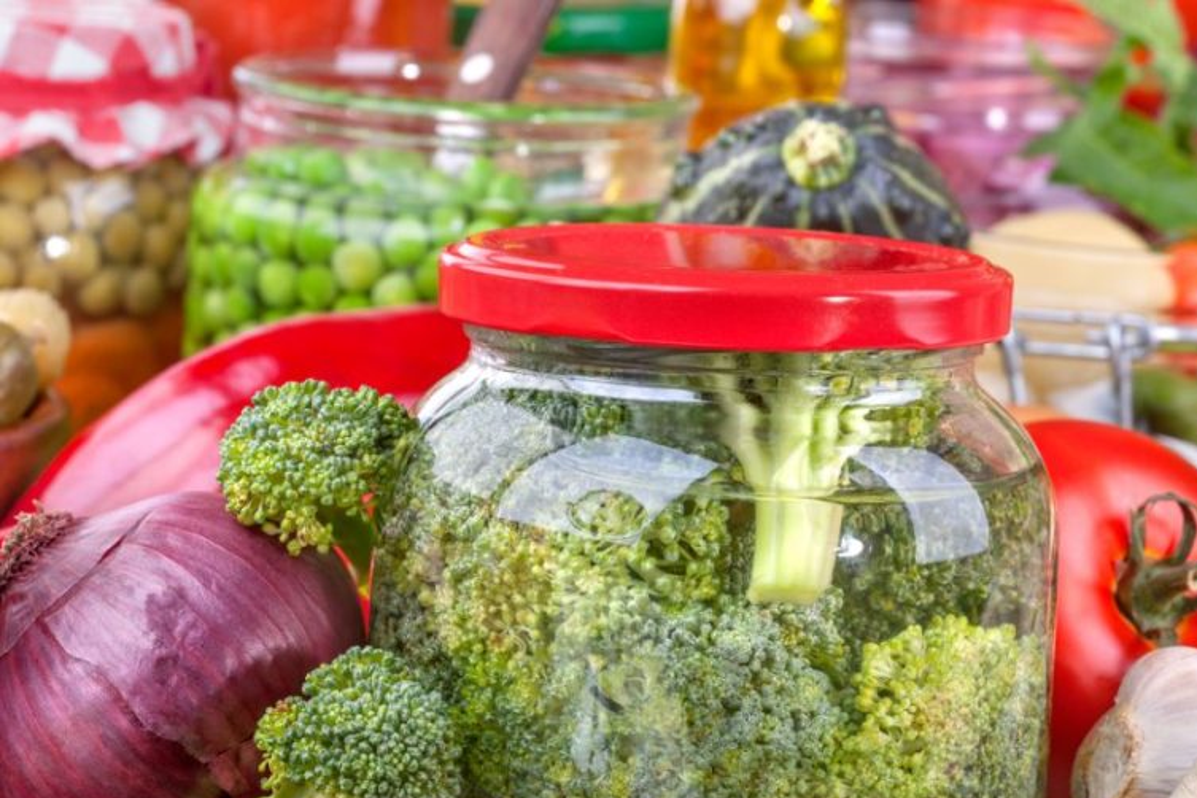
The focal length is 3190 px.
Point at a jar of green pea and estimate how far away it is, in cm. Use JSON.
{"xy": [406, 178], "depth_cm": 63.4}
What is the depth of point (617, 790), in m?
0.47
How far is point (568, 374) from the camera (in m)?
0.48
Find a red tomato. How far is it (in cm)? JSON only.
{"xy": [1143, 581], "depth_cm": 53.9}
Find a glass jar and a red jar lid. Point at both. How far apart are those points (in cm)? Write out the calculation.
Glass jar: at (725, 561), depth ≈ 46.4 cm
Red jar lid: at (725, 286), depth ≈ 45.7 cm
Gap in the image plane ≈ 3.9 cm
Depth gap = 46.4 - 45.7 = 0.7 cm
Distance = √(gap in the image plane² + depth gap²) = √(3.9² + 0.7²) = 4.0 cm
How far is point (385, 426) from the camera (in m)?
0.50
